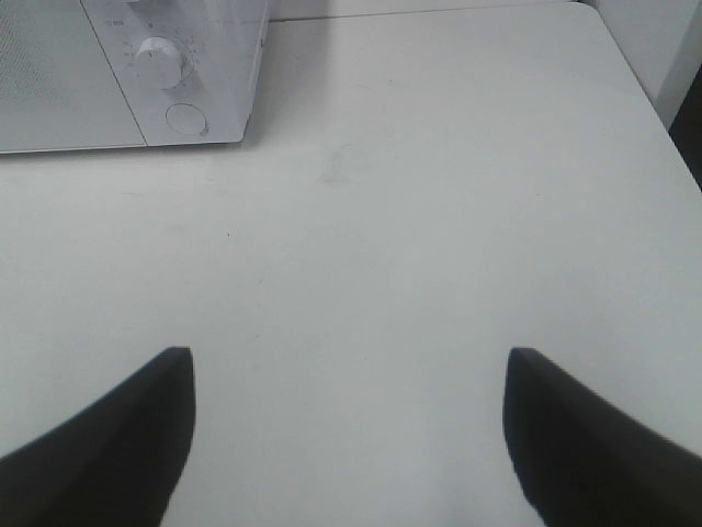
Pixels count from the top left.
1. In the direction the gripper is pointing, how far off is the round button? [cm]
40.5
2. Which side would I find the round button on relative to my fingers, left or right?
left
